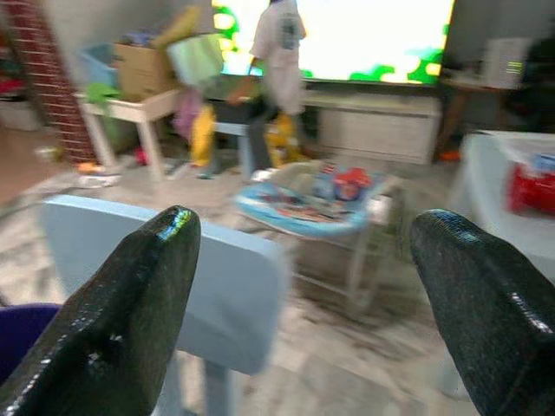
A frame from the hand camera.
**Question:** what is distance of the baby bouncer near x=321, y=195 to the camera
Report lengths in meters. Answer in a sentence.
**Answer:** Along the camera's viewing axis, the baby bouncer near x=321, y=195 is 1.303 meters out.

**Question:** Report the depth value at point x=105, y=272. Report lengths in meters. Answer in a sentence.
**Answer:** The depth of point x=105, y=272 is 0.067 meters.

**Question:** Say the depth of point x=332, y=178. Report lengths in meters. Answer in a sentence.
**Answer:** The camera is separated from point x=332, y=178 by 1.323 meters.

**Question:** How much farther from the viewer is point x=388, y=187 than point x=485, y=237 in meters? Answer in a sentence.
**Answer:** The distance from the camera to point x=388, y=187 minus the distance to point x=485, y=237 comes out to 1.017 meters.

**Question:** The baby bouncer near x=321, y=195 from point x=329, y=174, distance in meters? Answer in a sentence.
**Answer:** The direct distance between the baby bouncer near x=321, y=195 and point x=329, y=174 works out to 0.094 meters.

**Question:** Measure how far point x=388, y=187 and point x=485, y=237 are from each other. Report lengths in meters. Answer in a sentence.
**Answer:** The distance separating point x=388, y=187 and point x=485, y=237 is roughly 1.061 meters.

